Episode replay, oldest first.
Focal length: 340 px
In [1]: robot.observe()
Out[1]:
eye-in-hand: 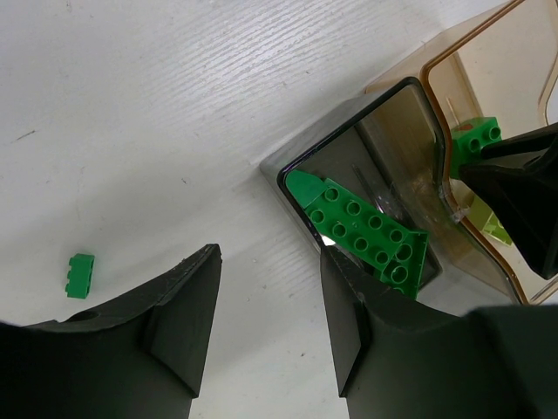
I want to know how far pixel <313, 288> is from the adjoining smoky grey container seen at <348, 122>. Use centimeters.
12.4 centimetres
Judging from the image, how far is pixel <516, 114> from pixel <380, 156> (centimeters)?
11.2 centimetres
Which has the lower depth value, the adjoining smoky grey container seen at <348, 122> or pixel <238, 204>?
the adjoining smoky grey container seen at <348, 122>
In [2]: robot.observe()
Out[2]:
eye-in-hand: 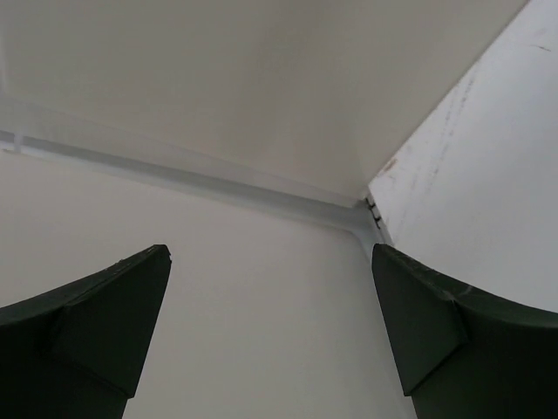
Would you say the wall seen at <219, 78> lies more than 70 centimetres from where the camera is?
no
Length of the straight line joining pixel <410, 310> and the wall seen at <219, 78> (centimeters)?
38.9 centimetres
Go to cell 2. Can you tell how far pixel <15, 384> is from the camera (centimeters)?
6.7 centimetres
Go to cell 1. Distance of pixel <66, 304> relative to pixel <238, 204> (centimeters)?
11.6 centimetres
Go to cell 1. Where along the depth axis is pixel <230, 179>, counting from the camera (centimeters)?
20.4 centimetres
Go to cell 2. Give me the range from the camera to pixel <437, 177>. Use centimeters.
47.3 centimetres
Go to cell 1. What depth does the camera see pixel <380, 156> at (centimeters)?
22.5 centimetres
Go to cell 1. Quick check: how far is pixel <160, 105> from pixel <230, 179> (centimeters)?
5.6 centimetres
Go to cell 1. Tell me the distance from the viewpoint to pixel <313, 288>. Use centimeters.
23.5 centimetres
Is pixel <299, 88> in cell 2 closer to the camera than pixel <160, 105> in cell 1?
no
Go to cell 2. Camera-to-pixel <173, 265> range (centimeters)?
43.9 centimetres
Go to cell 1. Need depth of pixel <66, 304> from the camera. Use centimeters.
19.6 centimetres
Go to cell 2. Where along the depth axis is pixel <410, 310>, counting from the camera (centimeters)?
10.6 centimetres
